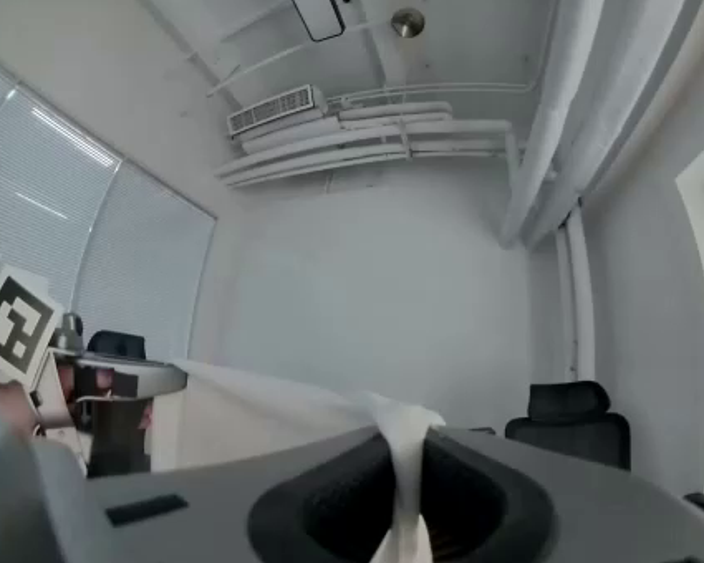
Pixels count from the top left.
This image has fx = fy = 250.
Camera-wise, the chair at [577, 421] or the spot at pixel [284, 169], which is closer? -> the chair at [577, 421]
Camera-wise, the spot at pixel [229, 235] or the spot at pixel [481, 154], which is closer? -> the spot at pixel [481, 154]
Camera-wise, the spot at pixel [620, 351] or the spot at pixel [204, 129], which is closer? -> the spot at pixel [620, 351]
Camera-wise, the spot at pixel [297, 260] or the spot at pixel [587, 249], which is closer? -> the spot at pixel [587, 249]
